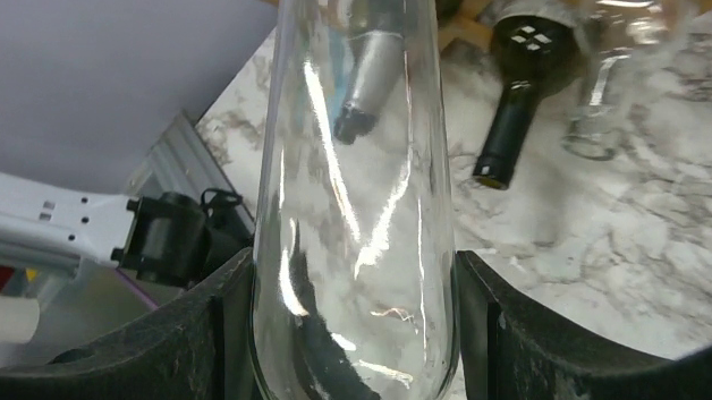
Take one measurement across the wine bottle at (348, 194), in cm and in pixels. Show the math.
Physical size ~ 5.3 cm
Edge pixels: (259, 194), (450, 194)
Apparent size = 450 - 259 = 191 px
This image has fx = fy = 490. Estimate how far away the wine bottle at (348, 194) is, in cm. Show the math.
Depth = focal length * physical size / apparent size = 490 * 5.3 / 191 = 13.6 cm
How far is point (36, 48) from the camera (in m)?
0.583
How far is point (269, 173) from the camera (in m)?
0.138
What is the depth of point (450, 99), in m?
0.497
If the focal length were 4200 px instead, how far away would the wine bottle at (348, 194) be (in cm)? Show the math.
Depth = focal length * physical size / apparent size = 4200 * 5.3 / 191 = 116.5 cm
